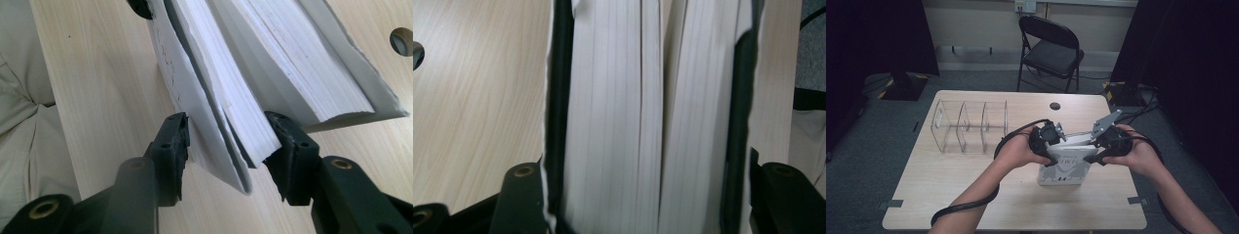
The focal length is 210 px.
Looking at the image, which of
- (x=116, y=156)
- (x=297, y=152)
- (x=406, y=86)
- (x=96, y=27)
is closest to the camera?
(x=297, y=152)

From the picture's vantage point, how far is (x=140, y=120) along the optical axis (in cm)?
27.6

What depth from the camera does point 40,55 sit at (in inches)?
13.31

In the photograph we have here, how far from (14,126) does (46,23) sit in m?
0.164

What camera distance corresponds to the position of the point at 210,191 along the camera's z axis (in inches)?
10.56

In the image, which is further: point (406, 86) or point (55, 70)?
point (406, 86)

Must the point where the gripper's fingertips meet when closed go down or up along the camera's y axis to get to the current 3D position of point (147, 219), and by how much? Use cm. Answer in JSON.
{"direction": "down", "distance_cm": 1.7}

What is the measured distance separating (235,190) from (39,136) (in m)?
0.302

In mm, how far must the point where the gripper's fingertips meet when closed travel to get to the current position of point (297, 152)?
46

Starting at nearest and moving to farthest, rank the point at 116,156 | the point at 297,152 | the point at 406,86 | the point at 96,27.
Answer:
the point at 297,152 → the point at 116,156 → the point at 96,27 → the point at 406,86

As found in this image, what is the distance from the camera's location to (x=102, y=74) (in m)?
0.280

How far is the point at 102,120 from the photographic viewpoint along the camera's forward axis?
0.888 feet

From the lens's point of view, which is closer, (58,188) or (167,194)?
(167,194)

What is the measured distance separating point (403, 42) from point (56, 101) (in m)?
0.523

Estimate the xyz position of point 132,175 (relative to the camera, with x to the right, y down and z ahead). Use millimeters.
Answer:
(-22, 18, 63)

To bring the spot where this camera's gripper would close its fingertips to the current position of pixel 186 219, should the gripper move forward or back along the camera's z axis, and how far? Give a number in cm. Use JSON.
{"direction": "forward", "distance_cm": 14.7}

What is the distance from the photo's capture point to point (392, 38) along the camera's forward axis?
338mm

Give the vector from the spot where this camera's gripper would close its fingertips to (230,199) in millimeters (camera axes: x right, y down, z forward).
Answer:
(22, 98, 156)

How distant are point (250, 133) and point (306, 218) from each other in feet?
0.827

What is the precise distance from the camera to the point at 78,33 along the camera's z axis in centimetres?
28.6

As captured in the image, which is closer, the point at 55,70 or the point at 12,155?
the point at 55,70

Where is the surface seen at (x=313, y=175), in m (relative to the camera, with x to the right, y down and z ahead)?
(0.037, 0.021, 0.073)

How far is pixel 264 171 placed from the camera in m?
0.279

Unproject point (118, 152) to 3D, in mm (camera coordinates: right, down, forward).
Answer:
(-109, 45, 266)

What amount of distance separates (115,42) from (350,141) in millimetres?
355

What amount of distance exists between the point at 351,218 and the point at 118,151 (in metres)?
0.262

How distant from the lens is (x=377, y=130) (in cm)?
30.2
